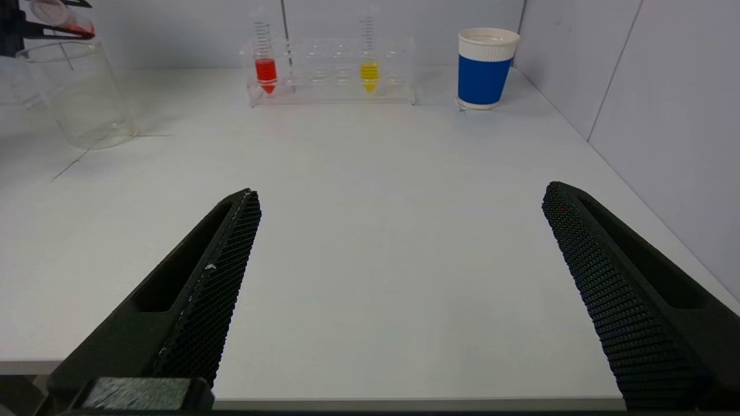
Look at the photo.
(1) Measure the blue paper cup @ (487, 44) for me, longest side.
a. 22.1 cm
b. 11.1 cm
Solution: b
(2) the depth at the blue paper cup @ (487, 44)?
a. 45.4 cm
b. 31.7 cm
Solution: a
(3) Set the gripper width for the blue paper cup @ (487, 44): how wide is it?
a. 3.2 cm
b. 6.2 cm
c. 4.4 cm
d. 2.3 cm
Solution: b
